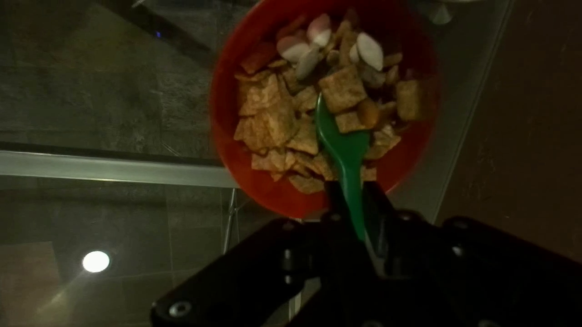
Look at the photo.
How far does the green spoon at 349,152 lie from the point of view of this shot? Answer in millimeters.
about 163 millimeters
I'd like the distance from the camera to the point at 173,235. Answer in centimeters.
about 105 centimeters
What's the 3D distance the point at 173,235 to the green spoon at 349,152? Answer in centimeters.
about 100 centimeters
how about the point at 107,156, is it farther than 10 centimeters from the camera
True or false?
true
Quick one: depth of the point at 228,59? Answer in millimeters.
about 161 millimeters
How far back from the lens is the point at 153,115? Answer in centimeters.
about 91 centimeters
